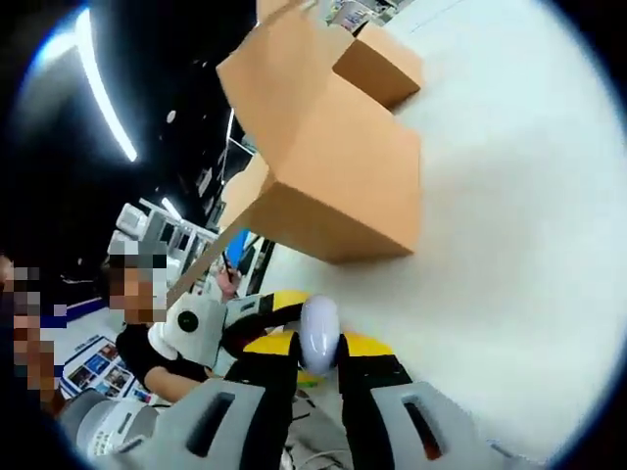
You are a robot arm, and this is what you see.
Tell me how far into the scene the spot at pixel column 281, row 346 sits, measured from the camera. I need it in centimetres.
8.5 centimetres.

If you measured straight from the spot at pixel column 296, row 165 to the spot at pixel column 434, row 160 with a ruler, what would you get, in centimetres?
9.5 centimetres.

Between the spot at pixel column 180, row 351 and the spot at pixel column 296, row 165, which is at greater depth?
The spot at pixel column 180, row 351.

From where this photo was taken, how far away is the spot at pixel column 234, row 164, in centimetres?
77.7 centimetres.

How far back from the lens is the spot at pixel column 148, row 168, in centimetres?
241.7 centimetres.

